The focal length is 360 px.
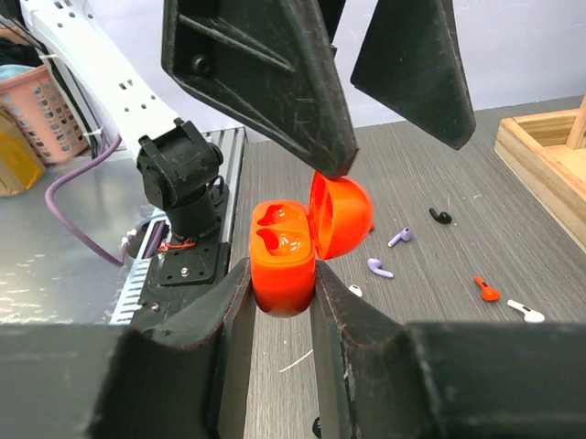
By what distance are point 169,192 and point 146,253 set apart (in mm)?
125

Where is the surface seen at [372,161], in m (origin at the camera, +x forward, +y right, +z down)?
(0.576, 0.135, -0.100)

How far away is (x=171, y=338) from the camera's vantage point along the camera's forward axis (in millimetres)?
68

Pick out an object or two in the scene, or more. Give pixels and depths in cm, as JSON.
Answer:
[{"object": "charging case", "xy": [279, 261], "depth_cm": 10.5}, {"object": "red earbud", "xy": [486, 290], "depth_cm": 35.6}]

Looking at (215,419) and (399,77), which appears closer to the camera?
(215,419)

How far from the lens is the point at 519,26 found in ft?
2.031

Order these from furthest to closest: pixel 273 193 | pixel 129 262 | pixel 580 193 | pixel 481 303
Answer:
pixel 273 193 > pixel 129 262 > pixel 580 193 > pixel 481 303

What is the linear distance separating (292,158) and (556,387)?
0.603 metres

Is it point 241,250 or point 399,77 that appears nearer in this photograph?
point 399,77

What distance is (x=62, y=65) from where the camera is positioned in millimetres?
613

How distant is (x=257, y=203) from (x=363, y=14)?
1.210ft

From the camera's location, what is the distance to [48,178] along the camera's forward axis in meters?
0.693

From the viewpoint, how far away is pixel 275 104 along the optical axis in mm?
123

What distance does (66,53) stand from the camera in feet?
1.265

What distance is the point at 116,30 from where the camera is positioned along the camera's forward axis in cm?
61.8

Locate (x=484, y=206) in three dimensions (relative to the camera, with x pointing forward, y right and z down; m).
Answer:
(0.460, 0.254, -0.022)

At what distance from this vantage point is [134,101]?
39.1 cm

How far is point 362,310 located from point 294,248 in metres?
0.029
